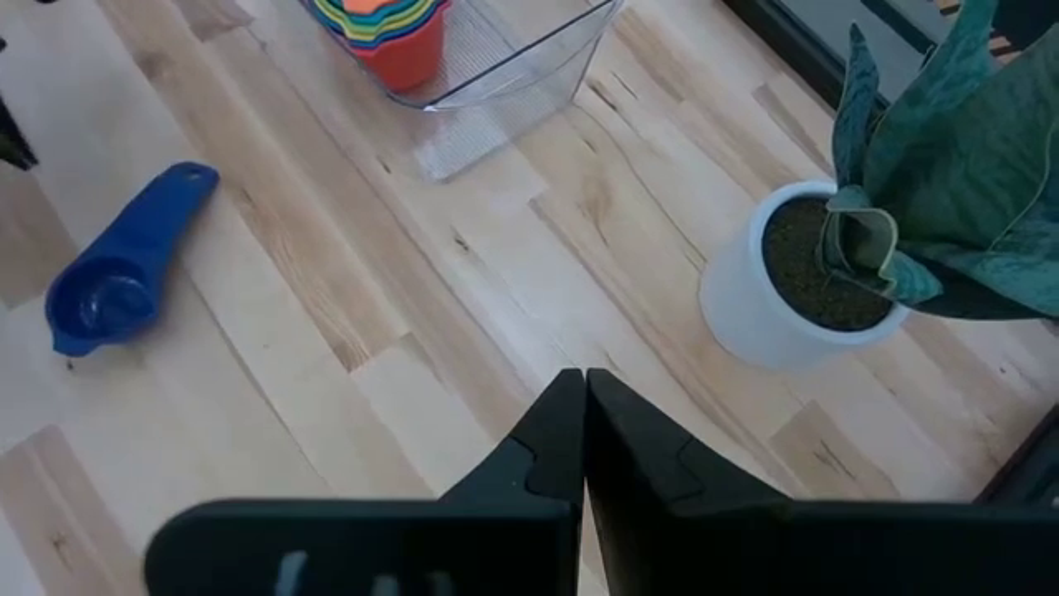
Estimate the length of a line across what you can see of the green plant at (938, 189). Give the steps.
Actual size ≈ 10.0 cm
Opposite edges: (938, 48), (938, 313)
Size in pixels = 313 − 48 = 265 px
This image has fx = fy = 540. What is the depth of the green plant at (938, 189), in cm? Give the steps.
Distance = focal length × actual size / size in pixels = 540 × 10.0 / 265 = 20.4 cm
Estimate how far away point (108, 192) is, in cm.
33.7
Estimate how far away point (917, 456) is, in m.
0.337
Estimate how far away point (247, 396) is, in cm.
30.7
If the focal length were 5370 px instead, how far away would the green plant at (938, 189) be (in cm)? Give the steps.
Distance = focal length × actual size / size in pixels = 5370 × 10.0 / 265 = 202.6 cm
